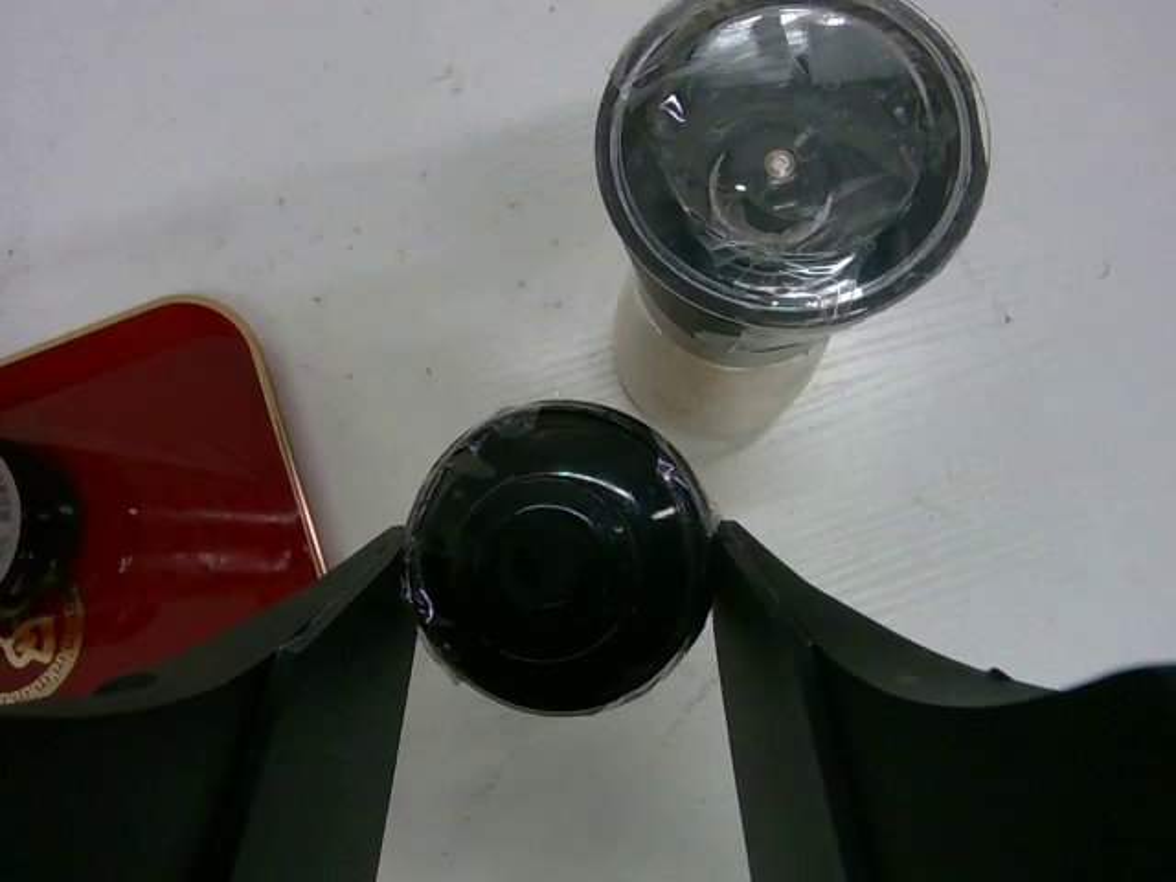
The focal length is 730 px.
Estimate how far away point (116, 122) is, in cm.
26.9
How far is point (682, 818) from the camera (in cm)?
22.4
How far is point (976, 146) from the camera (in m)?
0.111
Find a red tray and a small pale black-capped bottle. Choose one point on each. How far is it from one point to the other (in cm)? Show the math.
Red tray: at (153, 405), depth: about 25.1 cm
Small pale black-capped bottle: at (561, 524), depth: about 12.3 cm
Difference across the image: about 15.1 cm
Depth difference = 25.1 - 12.3 = 12.8 cm
Straight-line distance = sqrt(difference across the image^2 + depth difference^2) = sqrt(15.1^2 + 12.8^2) = 19.8 cm
